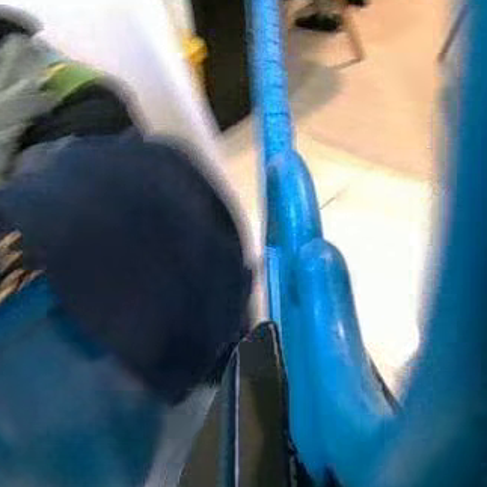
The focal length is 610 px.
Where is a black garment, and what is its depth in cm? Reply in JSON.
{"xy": [127, 228], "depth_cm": 28.9}
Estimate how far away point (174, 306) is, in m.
0.31
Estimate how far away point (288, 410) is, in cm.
7.6
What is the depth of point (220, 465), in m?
0.07
